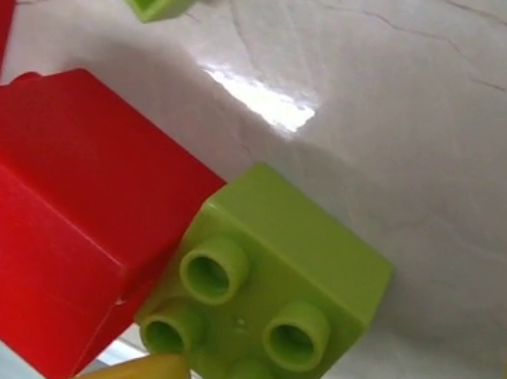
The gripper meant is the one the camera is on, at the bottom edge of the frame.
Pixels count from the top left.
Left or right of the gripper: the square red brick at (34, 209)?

left

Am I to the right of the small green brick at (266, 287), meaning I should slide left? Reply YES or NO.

YES

